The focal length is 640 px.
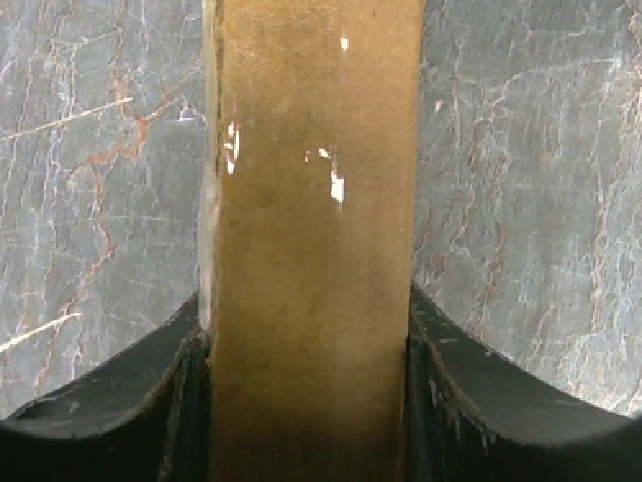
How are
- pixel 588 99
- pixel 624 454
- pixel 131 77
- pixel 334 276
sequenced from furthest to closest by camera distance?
pixel 131 77, pixel 588 99, pixel 334 276, pixel 624 454

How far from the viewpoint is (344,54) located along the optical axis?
0.307ft

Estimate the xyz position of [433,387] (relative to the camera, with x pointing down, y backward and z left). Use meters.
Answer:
(0.021, -0.093, -0.016)

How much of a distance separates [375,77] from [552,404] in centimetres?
5.1

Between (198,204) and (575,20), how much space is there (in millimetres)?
145

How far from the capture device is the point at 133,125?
0.808 feet

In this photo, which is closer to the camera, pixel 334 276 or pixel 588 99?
pixel 334 276

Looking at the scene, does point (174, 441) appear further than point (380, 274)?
No

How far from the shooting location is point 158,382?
8.5 centimetres

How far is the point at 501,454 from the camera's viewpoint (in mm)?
62

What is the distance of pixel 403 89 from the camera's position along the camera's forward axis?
0.313 feet

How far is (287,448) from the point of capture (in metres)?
0.100

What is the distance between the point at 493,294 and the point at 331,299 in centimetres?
13.1

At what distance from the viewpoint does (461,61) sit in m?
0.211

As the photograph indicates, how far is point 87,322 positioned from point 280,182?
0.631 ft

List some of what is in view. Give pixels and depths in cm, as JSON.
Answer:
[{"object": "express box", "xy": [311, 171], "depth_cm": 9.5}]

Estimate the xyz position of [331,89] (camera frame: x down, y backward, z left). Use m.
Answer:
(-0.022, -0.094, -0.002)

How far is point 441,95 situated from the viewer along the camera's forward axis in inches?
8.41
